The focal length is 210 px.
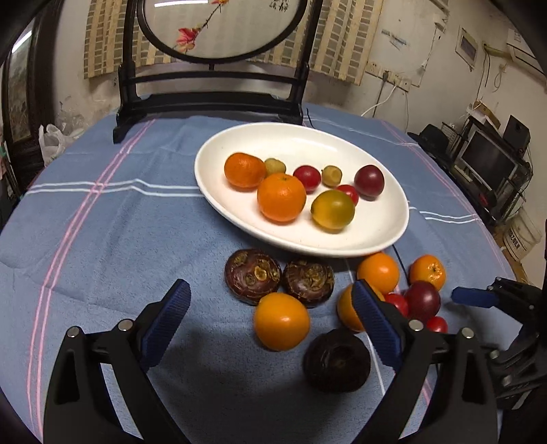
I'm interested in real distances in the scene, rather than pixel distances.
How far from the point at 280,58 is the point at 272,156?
78.1 cm

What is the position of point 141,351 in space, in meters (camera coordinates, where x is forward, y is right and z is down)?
(0.056, -0.047, 0.047)

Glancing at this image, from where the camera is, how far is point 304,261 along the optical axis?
0.160 meters

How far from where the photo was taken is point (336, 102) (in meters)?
0.978

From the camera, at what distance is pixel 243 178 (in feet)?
0.674

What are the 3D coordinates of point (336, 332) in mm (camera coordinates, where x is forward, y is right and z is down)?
(120, 43, 71)

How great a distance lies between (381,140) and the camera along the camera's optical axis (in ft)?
1.551

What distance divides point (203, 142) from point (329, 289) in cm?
27.6

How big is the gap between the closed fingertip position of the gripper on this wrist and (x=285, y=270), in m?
0.027

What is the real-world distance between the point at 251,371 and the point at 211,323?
4.3 cm

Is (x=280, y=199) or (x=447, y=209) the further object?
(x=447, y=209)

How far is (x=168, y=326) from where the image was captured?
0.079 meters

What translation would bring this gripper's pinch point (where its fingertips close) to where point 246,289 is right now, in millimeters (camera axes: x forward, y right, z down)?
(5, -16, 8)

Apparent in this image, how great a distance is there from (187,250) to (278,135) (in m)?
0.230

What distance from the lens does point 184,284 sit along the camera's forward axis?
0.104 m

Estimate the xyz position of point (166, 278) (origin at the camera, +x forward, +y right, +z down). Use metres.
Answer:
(0.145, -0.080, 0.042)

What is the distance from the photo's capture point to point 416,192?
31.9cm

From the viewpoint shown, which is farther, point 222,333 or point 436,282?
point 436,282

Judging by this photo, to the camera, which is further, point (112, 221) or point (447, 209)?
point (447, 209)

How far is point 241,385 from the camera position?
103 millimetres

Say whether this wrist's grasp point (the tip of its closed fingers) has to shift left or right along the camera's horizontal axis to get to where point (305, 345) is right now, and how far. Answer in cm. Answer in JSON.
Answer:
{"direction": "right", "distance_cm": 2.5}

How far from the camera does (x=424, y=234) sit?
0.231 meters

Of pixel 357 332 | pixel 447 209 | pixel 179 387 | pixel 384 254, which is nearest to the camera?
pixel 179 387

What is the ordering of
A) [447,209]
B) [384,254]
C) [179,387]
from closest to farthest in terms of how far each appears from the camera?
[179,387] → [384,254] → [447,209]

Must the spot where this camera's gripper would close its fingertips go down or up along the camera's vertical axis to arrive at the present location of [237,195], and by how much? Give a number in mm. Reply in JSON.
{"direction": "up", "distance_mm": 65}

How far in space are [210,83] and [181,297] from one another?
3.573 ft

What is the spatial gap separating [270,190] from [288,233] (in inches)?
1.67
